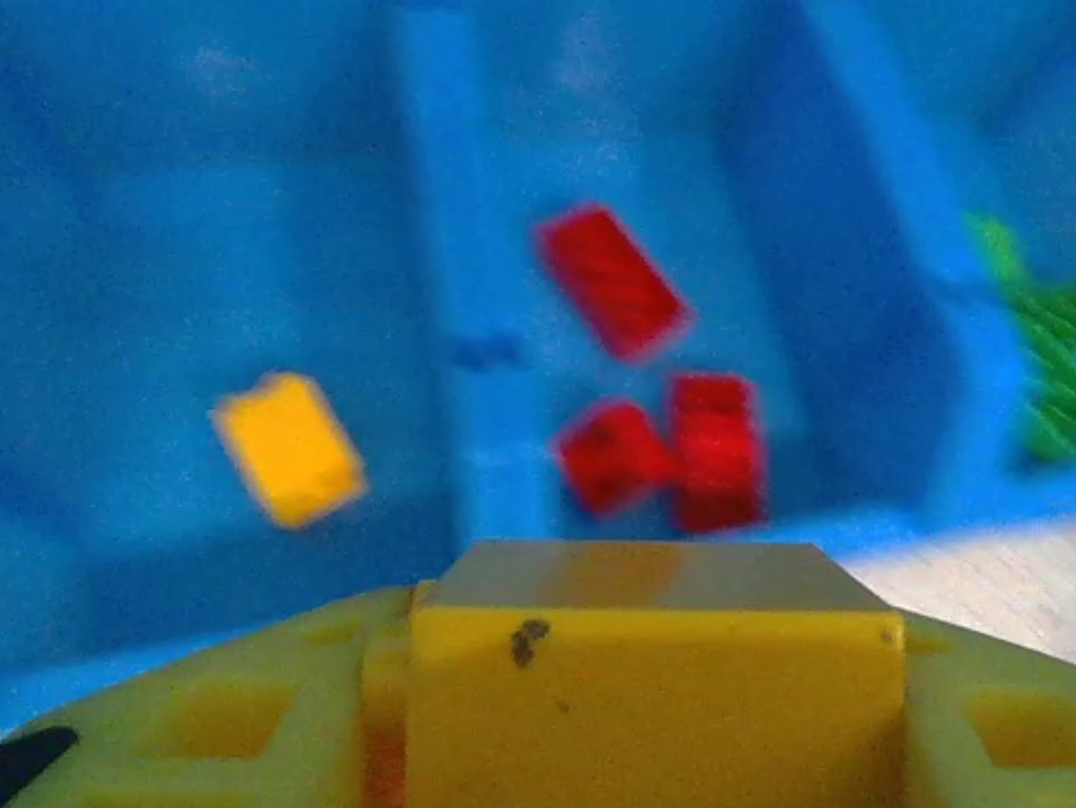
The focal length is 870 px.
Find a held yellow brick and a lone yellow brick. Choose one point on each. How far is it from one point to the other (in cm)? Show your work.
Held yellow brick: at (656, 698), depth ≈ 6.4 cm
Lone yellow brick: at (291, 446), depth ≈ 29.1 cm
Difference in the image plane ≈ 11.3 cm
Depth difference = 29.1 − 6.4 = 22.7 cm
Total distance = √(difference in the image plane² + depth difference²) = √(11.3² + 22.7²) = 25.4 cm
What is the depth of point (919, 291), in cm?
27.4
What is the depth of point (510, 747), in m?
0.06
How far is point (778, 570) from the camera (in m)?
0.08
